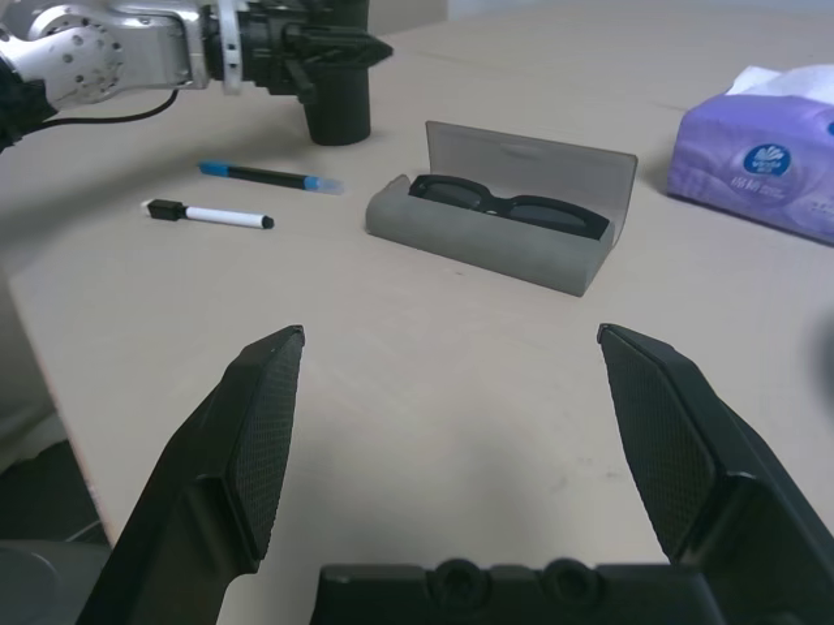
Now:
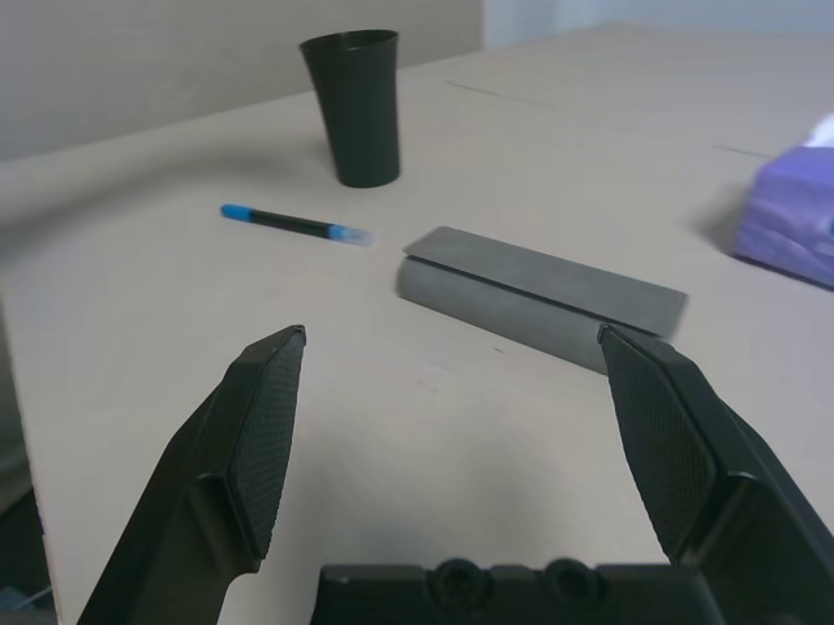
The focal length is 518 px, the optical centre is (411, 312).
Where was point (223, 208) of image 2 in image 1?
[202, 167]
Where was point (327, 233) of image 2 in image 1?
[302, 184]
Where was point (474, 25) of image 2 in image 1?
out of view
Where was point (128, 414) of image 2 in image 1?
[127, 334]
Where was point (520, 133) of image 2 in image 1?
[482, 96]
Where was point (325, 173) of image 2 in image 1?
[300, 136]
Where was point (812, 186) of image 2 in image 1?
[727, 127]
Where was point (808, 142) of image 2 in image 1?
[730, 91]
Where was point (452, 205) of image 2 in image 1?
[418, 158]
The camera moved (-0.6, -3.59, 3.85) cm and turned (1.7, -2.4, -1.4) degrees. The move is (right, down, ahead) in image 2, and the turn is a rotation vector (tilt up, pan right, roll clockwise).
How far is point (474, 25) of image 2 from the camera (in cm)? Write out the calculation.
Same point in image 1: out of view, so can't triangulate
Estimated depth ≈ 127.6 cm
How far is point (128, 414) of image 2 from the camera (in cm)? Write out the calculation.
Same point in image 1: (127, 334)
Lens distortion: small
Without the rotation = (127, 334) rotated by (-1.7, 2.4, 1.4) degrees = (154, 342)
Disparity in y = 342 - 414 = -72 px
Pixels from centre = 342 - 312 = 30 px
Depth = (focal length · move down - pixels from centre · move ahead) / disparity = (518 · (-3.59) - 30 · 3.85) / (-72) = (-1859.62 - 115.5) / (-72) = -1975.12 / (-72) = 27.4 cm
